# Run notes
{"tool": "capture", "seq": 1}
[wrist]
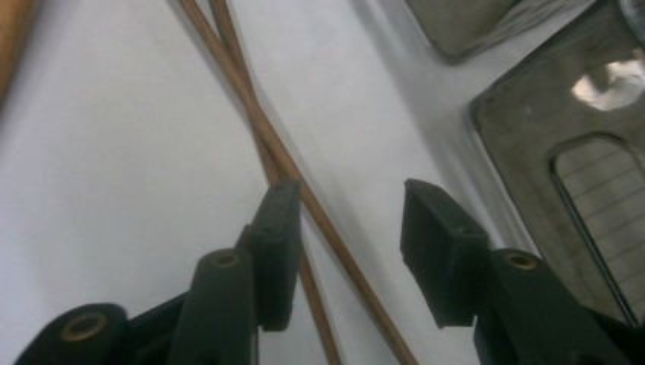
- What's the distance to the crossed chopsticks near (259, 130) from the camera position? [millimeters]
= 146
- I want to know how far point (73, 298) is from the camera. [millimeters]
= 131
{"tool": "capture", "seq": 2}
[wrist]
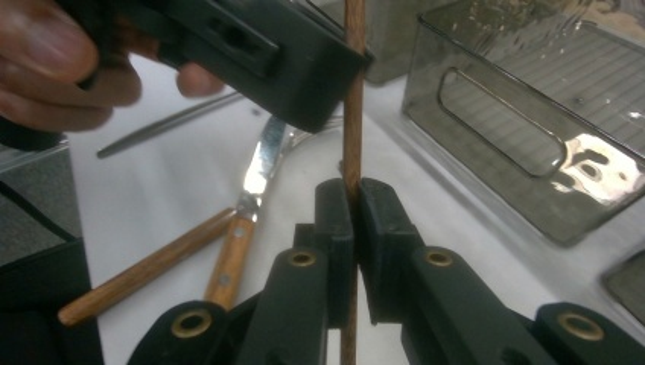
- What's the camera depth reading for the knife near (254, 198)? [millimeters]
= 201
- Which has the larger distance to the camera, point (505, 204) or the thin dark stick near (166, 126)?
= thin dark stick near (166, 126)
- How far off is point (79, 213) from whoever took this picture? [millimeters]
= 213
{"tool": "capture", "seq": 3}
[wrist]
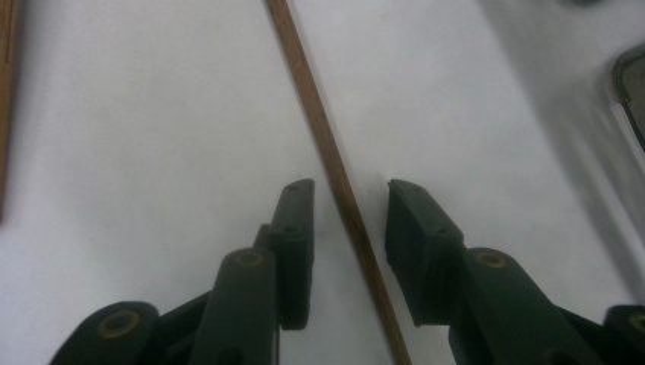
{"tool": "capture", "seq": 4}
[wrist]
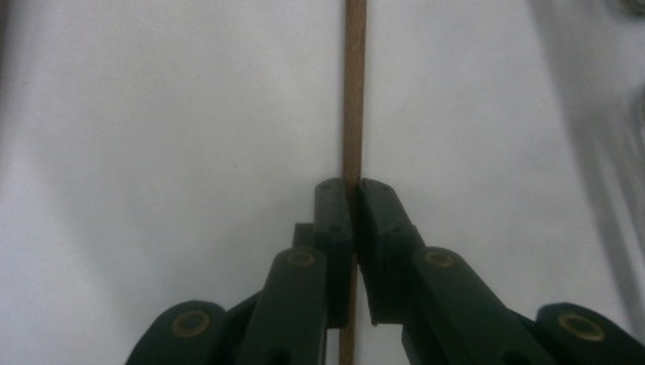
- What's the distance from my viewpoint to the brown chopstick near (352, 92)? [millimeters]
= 103
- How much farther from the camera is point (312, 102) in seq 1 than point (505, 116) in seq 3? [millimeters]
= 39
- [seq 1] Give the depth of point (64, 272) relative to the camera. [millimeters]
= 132
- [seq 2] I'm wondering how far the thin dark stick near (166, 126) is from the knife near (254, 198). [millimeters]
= 113
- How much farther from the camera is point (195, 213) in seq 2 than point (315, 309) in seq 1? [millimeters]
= 76
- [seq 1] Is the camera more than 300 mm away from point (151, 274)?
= No
